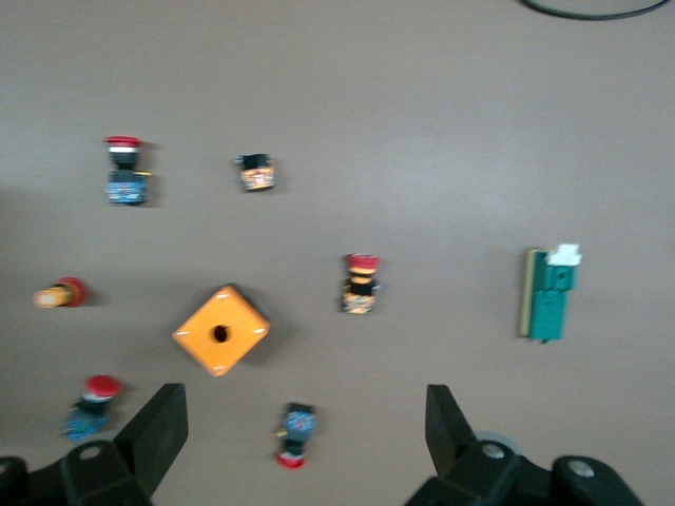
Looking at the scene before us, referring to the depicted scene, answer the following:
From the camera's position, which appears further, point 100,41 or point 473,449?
point 100,41

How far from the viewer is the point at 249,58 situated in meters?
0.501

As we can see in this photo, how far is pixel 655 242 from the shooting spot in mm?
575

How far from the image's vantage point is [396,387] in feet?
1.851

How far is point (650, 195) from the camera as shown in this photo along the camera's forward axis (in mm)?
566

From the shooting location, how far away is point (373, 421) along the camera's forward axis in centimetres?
56.7

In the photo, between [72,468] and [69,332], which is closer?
[72,468]

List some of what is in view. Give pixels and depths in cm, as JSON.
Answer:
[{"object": "orange cube", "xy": [220, 331], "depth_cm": 48.3}, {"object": "load switch", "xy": [548, 293], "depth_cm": 53.6}]

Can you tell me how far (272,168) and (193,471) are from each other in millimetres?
422

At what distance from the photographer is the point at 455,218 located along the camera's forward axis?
546 mm

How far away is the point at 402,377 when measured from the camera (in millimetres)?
564

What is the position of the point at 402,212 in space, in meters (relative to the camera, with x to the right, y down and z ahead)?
(0.081, -0.059, 0.539)

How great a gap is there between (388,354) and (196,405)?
10.46 inches

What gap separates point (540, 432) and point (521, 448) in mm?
36

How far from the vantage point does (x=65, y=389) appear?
0.524 metres

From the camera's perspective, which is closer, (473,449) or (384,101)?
(473,449)

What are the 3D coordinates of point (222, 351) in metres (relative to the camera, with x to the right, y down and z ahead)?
(-0.138, 0.109, 0.473)

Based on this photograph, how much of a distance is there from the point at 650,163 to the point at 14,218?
2.744ft
